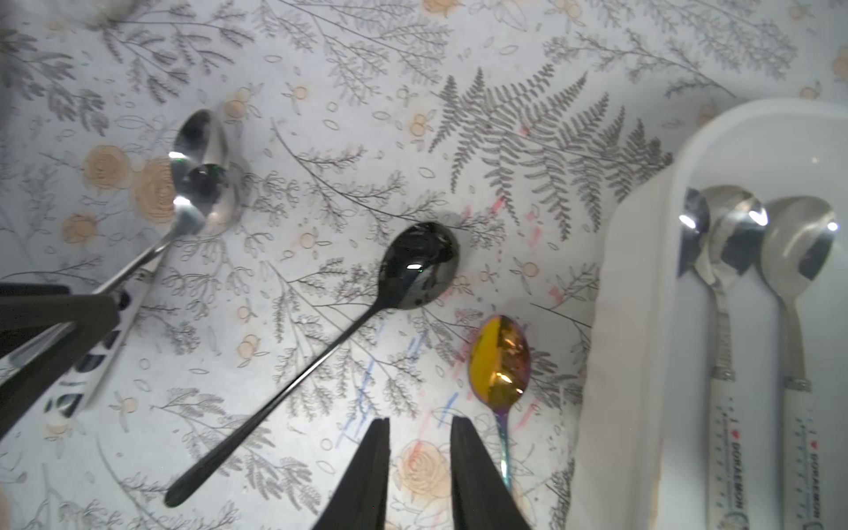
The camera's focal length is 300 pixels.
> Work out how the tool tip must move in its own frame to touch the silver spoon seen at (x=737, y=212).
16.4cm right / 4.2cm up / 8.8cm forward
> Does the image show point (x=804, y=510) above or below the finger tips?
below
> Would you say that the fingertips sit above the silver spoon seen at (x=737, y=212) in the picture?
no
